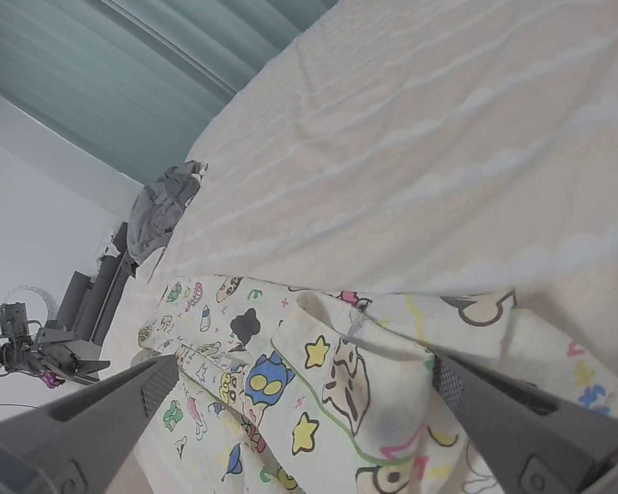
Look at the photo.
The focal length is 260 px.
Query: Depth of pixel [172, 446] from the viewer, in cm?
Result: roughly 27.1 centimeters
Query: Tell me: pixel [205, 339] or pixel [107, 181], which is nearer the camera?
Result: pixel [205, 339]
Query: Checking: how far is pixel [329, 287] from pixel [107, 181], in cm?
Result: roughly 287.2 centimeters
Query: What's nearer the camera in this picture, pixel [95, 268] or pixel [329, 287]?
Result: pixel [329, 287]
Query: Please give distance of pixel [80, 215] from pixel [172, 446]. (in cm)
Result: roughly 269.9 centimeters
